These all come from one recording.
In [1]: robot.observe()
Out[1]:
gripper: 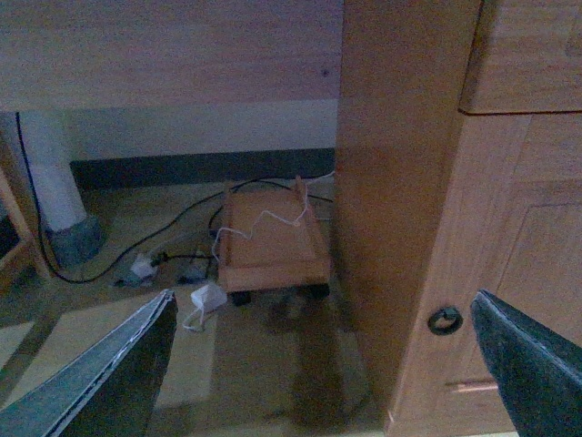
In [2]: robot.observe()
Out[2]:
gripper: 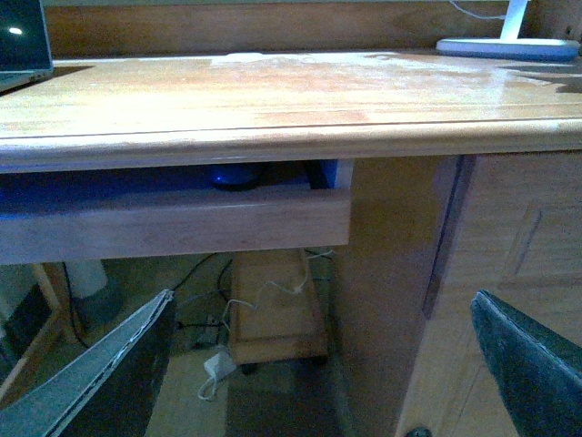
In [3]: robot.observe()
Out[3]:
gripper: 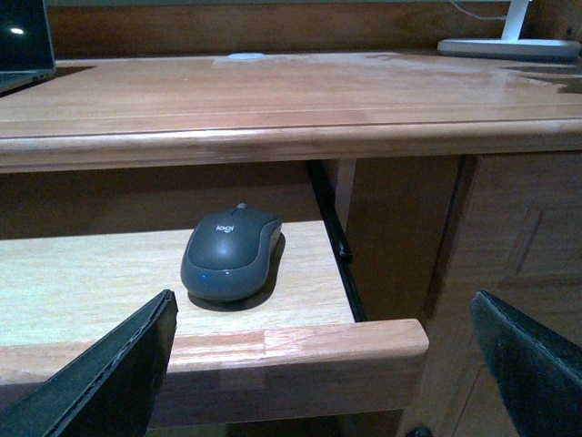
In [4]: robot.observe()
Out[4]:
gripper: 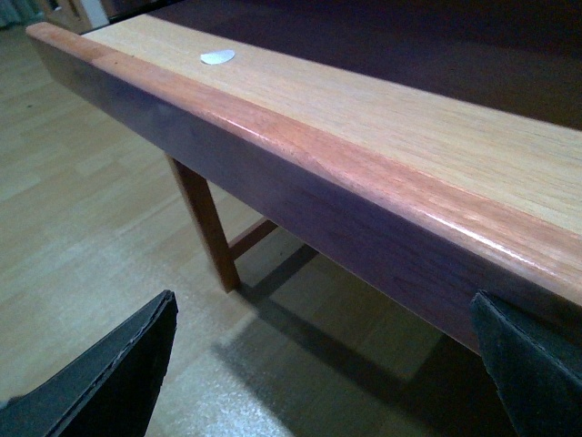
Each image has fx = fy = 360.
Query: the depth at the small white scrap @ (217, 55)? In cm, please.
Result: 26.4
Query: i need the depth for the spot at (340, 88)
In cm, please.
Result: 20.9
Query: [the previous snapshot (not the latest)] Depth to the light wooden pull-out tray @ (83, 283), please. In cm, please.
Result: 23.6
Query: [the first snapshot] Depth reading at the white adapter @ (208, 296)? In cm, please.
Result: 84.6
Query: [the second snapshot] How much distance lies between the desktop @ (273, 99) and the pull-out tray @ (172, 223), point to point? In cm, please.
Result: 15.6
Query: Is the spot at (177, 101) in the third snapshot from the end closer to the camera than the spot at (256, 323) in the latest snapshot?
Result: yes
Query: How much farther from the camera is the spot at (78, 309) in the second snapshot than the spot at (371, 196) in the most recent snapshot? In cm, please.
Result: 90.1
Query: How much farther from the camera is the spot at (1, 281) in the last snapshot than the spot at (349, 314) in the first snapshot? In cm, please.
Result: 23.9
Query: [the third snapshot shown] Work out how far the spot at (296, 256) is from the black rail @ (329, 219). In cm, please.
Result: 5.3
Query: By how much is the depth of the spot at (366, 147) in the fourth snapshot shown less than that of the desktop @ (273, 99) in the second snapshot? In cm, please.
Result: 18.4
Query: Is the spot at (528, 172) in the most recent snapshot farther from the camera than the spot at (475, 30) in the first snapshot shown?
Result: no
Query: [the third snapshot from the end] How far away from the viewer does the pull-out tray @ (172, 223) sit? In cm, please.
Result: 28.5
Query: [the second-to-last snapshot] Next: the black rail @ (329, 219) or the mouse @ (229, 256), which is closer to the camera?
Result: mouse
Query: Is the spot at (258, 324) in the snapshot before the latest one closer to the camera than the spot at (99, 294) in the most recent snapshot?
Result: yes
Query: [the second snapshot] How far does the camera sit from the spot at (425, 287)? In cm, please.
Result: 41.2
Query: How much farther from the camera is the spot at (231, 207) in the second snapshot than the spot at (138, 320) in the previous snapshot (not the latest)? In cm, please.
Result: 20.0
